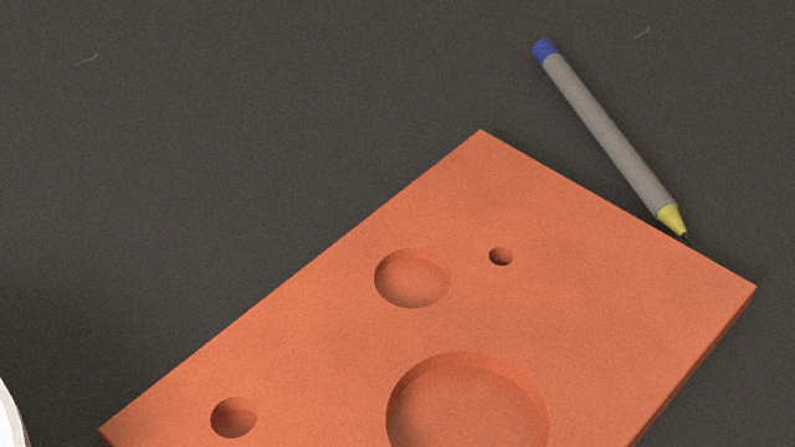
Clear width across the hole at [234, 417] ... 1.3 centimeters
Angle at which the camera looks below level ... 47 degrees
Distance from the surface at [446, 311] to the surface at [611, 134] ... 10.5 centimeters
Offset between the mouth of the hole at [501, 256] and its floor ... 0.7 centimeters
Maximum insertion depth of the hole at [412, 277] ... 0.5 centimeters
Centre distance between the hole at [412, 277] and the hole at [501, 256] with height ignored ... 3.0 centimeters
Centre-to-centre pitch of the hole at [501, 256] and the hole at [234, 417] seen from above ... 9.9 centimeters
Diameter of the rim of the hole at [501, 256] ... 0.8 centimeters
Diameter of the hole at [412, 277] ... 2.5 centimeters
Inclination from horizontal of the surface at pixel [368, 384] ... 0 degrees
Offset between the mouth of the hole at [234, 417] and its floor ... 0.7 centimeters
